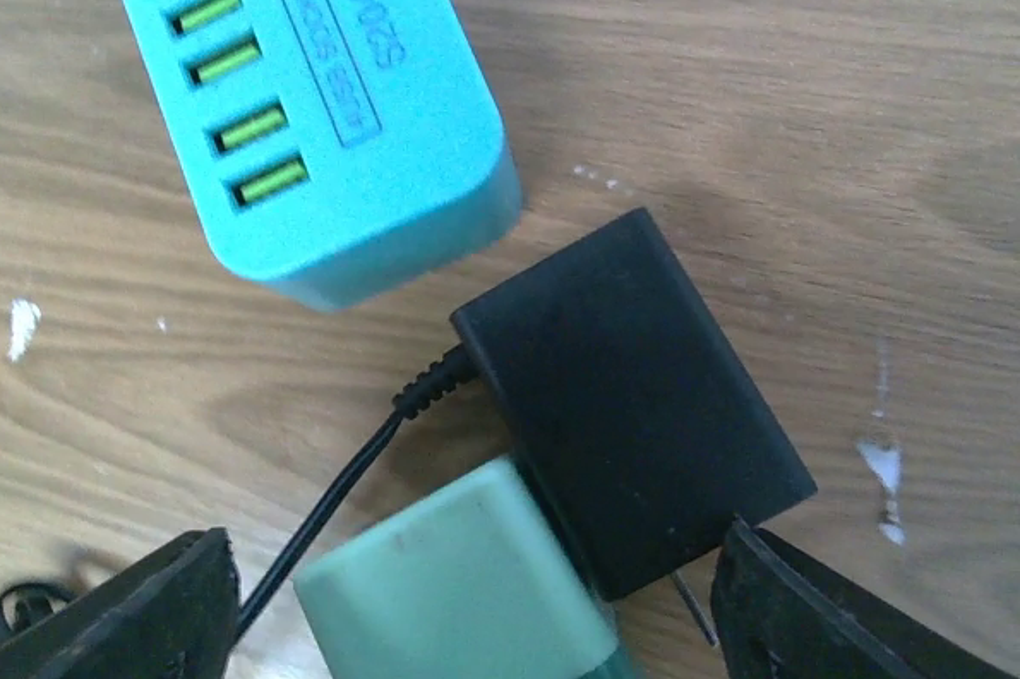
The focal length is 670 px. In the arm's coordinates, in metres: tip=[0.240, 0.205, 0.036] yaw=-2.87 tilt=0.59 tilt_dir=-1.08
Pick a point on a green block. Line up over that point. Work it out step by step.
Green block: pixel (462, 635)
Where the gripper would land: (478, 568)
Offset right in the picture ≈ -0.002 m
Offset up in the picture ≈ -0.009 m
Picture right, in the arm's axes = (cos(yaw), sin(yaw)) = (cos(-2.87), sin(-2.87)) = (-0.963, -0.268)
Picture up, in the arm's axes = (-sin(yaw), cos(yaw)) = (0.268, -0.963)
Move = offset right × picture right + offset up × picture up = -0.002 × (-0.963, -0.268) + (-0.009) × (0.268, -0.963) = (0.000, 0.009) m
Goal = tip + move = (0.240, 0.205) + (0.000, 0.009) = (0.240, 0.214) m
Distance to move = √(0.000² + 0.009²) = 0.009 m
Lined up to begin with (within 0.02 m)? 0.009 < 0.02, so yes
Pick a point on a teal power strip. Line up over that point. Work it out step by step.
Teal power strip: pixel (328, 108)
Where the gripper would land: (478, 568)
Offset right in the picture ≈ -0.021 m
Offset up in the picture ≈ 0.068 m
Picture right, in the arm's axes = (cos(yaw), sin(yaw)) = (cos(-2.87), sin(-2.87)) = (-0.963, -0.268)
Picture up, in the arm's axes = (-sin(yaw), cos(yaw)) = (0.268, -0.963)
Move = offset right × picture right + offset up × picture up = -0.021 × (-0.963, -0.268) + 0.068 × (0.268, -0.963) = (0.038, -0.060) m
Goal = tip + move = (0.240, 0.205) + (0.038, -0.060) = (0.278, 0.145) m
Distance to move = √(0.038² + (-0.060)²) = 0.071 m
Lined up to begin with (within 0.02 m)? 0.071 ≥ 0.02, so no
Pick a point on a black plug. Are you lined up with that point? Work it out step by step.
Black plug: pixel (652, 443)
Where the gripper would land: (478, 568)
Offset right in the picture ≈ 0.025 m
Offset up in the picture ≈ 0.018 m
Picture right, in the arm's axes = (cos(yaw), sin(yaw)) = (cos(-2.87), sin(-2.87)) = (-0.963, -0.268)
Picture up, in the arm's axes = (-sin(yaw), cos(yaw)) = (0.268, -0.963)
Move = offset right × picture right + offset up × picture up = 0.025 × (-0.963, -0.268) + 0.018 × (0.268, -0.963) = (-0.019, -0.024) m
Goal = tip + move = (0.240, 0.205) + (-0.019, -0.024) = (0.221, 0.181) m
Distance to move = √((-0.019)² + (-0.024)²) = 0.031 m
Lined up (within 0.02 m)? 0.031 ≥ 0.02, so no
